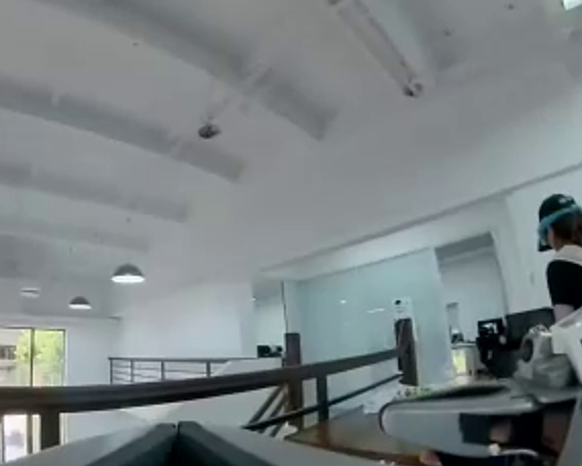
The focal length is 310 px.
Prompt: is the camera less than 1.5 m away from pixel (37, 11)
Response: No

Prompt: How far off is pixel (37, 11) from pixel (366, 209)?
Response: 4.0 m

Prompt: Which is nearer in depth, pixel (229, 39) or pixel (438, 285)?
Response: Pixel (229, 39)

